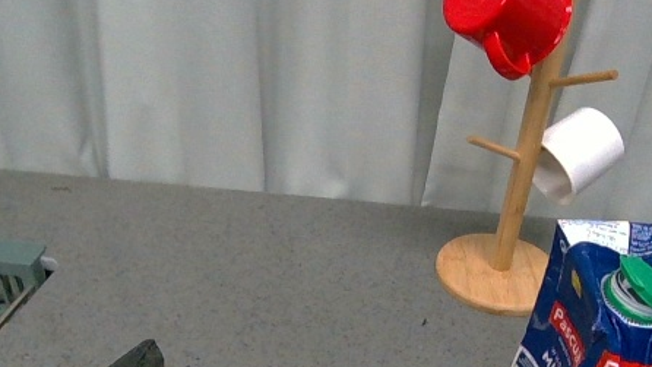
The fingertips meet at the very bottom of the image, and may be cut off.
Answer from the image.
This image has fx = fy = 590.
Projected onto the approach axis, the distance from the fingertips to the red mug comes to 361 mm.
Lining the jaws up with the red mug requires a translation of 107 mm right and 13 mm up.
